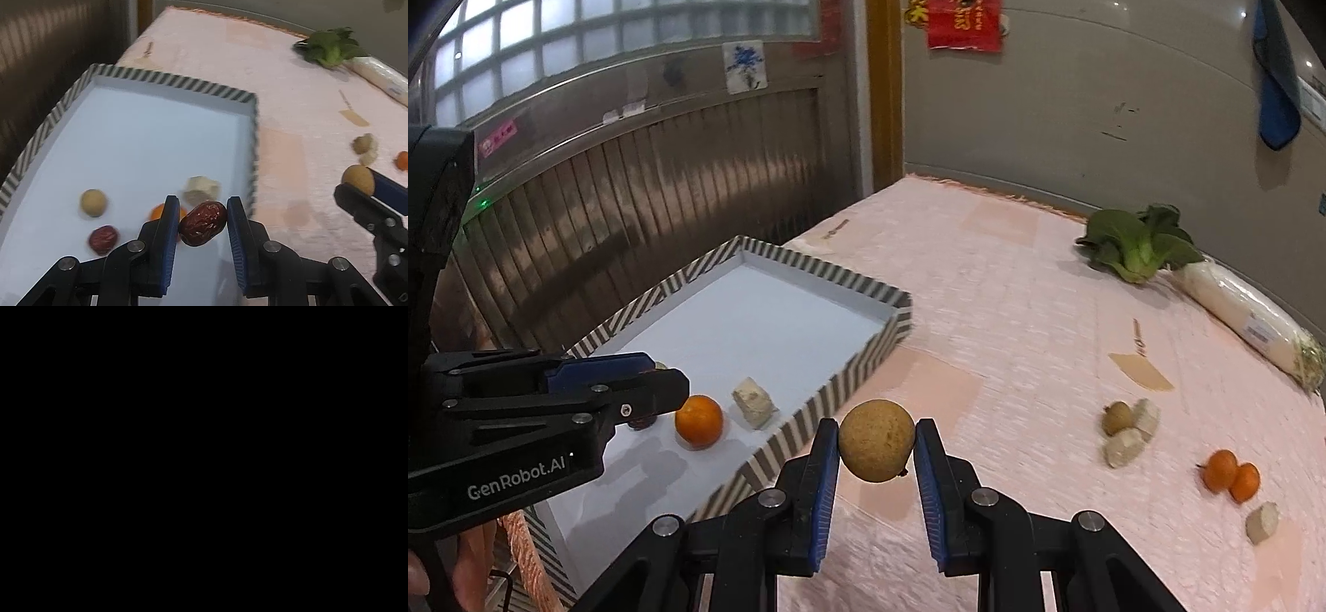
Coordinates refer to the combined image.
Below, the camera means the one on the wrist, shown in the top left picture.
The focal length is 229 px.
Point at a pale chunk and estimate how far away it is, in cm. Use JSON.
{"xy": [201, 189], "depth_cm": 19.0}
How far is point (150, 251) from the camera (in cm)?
7.6
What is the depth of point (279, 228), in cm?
20.8
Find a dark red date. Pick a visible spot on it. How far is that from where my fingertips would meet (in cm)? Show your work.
Where the fingertips would meet: pixel (200, 209), depth: about 13.1 cm
Dark red date: pixel (204, 223), depth: about 10.8 cm
Ahead = object depth - fingertip depth = 10.8 - 13.1 = -2.3 cm
Right of the fingertips: about 0.2 cm
Down from the fingertips: about 0.1 cm
Total distance = sqrt(ahead^2 + right^2 + down^2) = sqrt((-2.3)^2 + 0.2^2 + 0.1^2) = 2.3 cm
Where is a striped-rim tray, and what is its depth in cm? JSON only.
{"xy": [167, 82], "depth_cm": 28.3}
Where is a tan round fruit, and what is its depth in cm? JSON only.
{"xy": [92, 203], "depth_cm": 17.9}
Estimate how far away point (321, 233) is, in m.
0.21
